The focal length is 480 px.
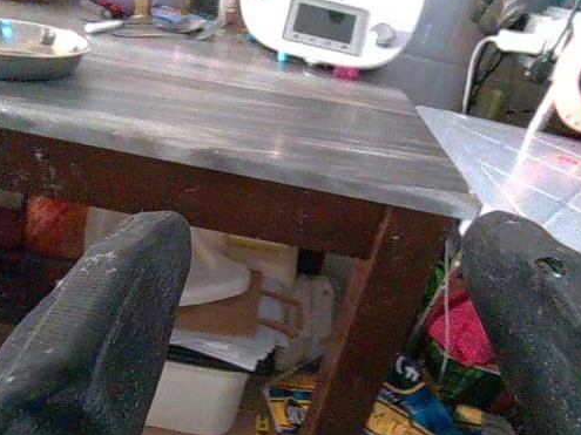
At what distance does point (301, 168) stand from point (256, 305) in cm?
57.7

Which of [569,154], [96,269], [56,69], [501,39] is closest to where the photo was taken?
[96,269]

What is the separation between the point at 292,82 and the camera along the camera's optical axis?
64.7 centimetres

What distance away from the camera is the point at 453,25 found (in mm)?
997

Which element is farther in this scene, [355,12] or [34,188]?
[355,12]

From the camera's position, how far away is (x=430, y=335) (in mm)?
955

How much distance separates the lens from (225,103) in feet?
1.631

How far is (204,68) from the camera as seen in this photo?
0.613 metres

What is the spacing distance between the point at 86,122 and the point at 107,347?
36.2 cm

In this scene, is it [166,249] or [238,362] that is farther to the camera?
[238,362]

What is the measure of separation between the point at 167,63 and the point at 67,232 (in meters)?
0.592

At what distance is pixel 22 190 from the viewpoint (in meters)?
0.453

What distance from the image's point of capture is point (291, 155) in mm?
413

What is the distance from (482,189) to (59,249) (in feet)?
3.002

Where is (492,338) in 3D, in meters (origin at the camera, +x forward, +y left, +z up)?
(0.089, -0.038, -0.023)

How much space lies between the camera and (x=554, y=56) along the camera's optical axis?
0.717 meters

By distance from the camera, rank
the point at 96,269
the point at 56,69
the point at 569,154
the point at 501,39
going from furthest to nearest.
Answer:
the point at 501,39 → the point at 569,154 → the point at 56,69 → the point at 96,269

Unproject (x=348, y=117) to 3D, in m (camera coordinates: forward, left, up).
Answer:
(0.549, -0.067, 0.115)

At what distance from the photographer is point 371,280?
1.561ft

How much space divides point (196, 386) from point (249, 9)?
661mm

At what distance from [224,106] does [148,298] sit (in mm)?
437

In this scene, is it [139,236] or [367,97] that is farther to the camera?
[367,97]

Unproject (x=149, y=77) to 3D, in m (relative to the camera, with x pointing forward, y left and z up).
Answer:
(0.522, 0.155, 0.153)
